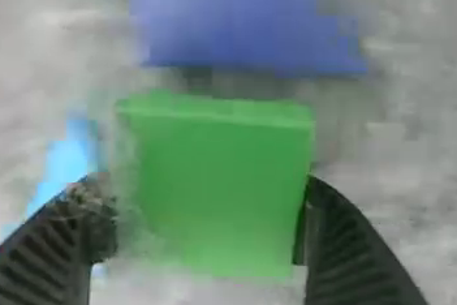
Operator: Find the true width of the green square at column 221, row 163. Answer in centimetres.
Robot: About 3.3 centimetres.
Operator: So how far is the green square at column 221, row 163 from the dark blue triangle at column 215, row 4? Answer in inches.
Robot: About 1.3 inches.
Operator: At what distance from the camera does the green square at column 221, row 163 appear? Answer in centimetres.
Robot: About 11.2 centimetres.
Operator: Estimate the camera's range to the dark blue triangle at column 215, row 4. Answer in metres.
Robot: About 0.123 metres.
